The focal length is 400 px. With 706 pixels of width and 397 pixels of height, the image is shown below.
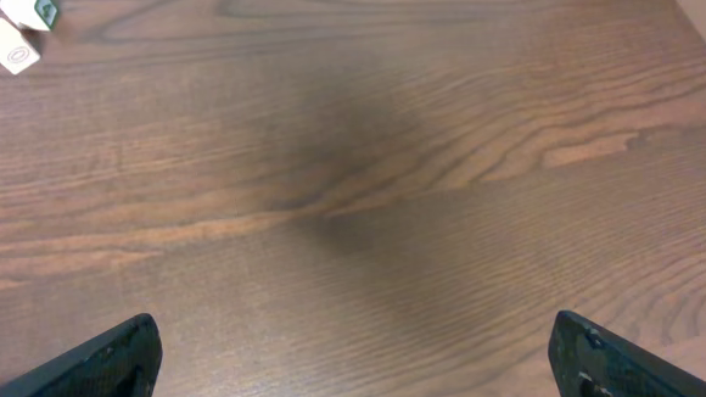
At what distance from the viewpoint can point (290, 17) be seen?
0.43 meters

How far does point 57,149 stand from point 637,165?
0.56m

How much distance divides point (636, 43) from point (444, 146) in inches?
11.33

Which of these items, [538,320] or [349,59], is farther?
[349,59]

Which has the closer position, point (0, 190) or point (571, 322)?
point (571, 322)

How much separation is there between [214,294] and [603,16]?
0.53m

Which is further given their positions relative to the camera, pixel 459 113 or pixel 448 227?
pixel 459 113

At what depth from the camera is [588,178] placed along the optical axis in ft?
1.29

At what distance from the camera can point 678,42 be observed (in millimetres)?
474

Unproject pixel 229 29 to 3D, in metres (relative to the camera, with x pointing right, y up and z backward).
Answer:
(-0.130, 0.178, -0.415)

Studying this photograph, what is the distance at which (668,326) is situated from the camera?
34.5 centimetres

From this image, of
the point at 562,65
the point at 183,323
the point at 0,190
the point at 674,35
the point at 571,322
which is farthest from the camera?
the point at 674,35

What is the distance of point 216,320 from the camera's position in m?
0.31

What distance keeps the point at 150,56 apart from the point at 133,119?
74 millimetres

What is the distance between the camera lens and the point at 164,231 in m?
0.33

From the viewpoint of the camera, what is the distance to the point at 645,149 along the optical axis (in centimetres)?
41.2

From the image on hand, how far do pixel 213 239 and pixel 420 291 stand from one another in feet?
0.59

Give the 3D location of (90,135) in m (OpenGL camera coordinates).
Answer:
(-0.240, 0.057, -0.355)

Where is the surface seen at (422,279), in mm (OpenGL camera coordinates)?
(60, -69, -338)

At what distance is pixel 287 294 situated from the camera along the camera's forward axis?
0.32m

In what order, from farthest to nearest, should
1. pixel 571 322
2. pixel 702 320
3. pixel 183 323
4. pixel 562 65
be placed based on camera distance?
pixel 562 65 → pixel 702 320 → pixel 183 323 → pixel 571 322

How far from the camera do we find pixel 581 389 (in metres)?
0.08

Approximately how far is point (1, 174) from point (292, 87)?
0.877ft
